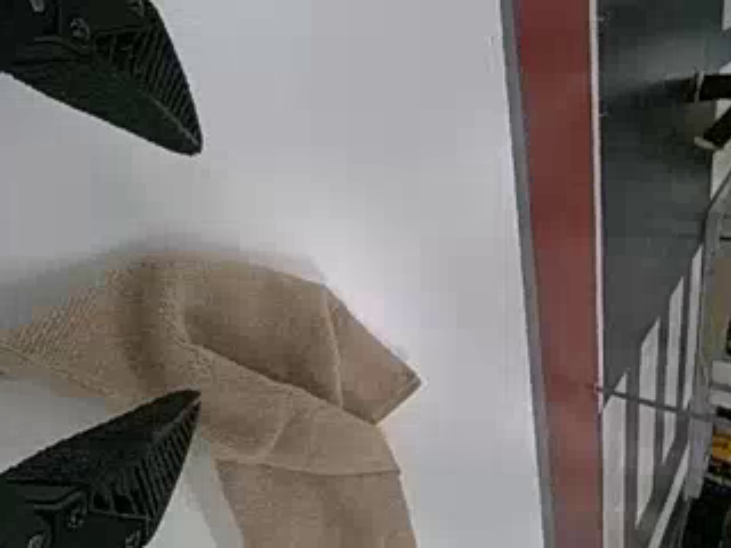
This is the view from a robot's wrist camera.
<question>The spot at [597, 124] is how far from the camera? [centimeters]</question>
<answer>278 cm</answer>
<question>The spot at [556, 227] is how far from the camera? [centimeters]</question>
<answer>255 cm</answer>
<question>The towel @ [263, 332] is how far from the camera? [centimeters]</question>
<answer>32 cm</answer>
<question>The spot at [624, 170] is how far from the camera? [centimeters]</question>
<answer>326 cm</answer>
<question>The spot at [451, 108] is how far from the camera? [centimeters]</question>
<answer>45 cm</answer>
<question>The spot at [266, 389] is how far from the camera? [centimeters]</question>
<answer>32 cm</answer>
